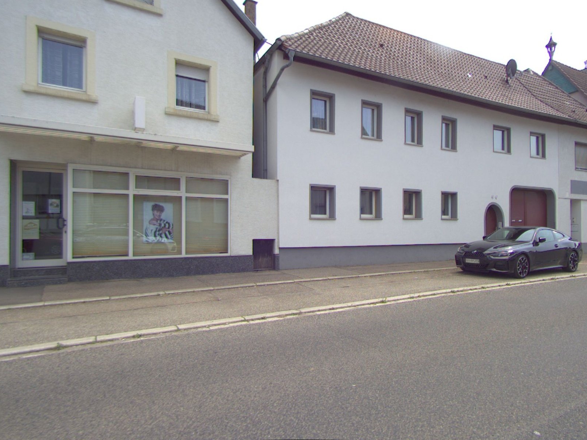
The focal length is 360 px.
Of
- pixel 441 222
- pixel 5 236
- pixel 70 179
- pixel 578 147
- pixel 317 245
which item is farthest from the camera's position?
pixel 578 147

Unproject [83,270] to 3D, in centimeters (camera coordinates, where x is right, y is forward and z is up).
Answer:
(-469, 825, -109)

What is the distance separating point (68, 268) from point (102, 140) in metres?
2.84

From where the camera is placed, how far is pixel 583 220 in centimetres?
1769

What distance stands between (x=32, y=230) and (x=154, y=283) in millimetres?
3005

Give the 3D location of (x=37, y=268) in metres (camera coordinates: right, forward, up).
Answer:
(-5.52, 8.00, -1.00)

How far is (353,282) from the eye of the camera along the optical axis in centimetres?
860

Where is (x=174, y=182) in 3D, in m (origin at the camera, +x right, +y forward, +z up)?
(-3.07, 9.48, 0.95)

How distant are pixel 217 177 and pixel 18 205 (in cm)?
440

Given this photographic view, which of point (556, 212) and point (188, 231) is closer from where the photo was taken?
point (188, 231)

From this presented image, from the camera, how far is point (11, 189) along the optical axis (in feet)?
26.5

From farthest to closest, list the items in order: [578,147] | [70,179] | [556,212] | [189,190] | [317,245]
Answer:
[578,147], [556,212], [317,245], [189,190], [70,179]

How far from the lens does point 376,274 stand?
9.88 m

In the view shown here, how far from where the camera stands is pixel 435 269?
10.7m

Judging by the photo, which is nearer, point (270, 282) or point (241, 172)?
point (270, 282)

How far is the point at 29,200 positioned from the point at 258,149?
6032 millimetres

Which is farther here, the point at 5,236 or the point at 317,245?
the point at 317,245

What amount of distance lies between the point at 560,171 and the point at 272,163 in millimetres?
14793

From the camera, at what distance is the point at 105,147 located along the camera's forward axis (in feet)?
28.0

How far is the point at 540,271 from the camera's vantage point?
1050 centimetres

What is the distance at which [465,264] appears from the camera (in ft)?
33.6

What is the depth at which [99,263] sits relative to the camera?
840 cm

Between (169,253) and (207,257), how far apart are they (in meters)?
0.96
